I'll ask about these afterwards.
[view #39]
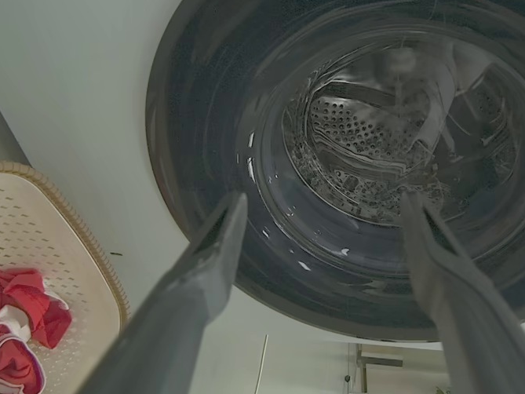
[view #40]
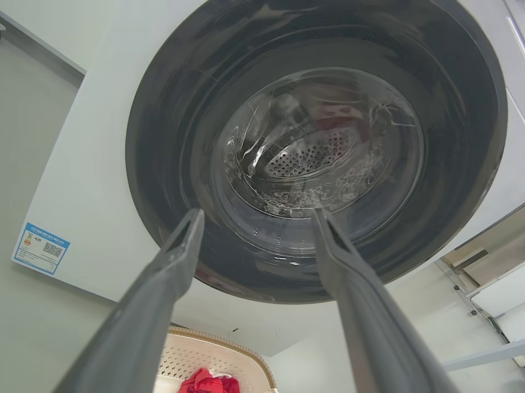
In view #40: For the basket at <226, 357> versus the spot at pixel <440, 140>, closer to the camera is the spot at pixel <440, 140>.
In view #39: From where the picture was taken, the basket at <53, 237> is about 46.4 cm away.
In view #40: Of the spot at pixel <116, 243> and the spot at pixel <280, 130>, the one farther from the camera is the spot at pixel <116, 243>.
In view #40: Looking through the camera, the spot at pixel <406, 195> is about 41.4 cm away.
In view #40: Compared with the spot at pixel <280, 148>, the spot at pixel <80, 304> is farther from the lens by 7.7 cm.
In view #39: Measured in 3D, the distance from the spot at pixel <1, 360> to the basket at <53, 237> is 13.1 cm.
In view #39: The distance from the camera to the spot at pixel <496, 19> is 25.9 cm.
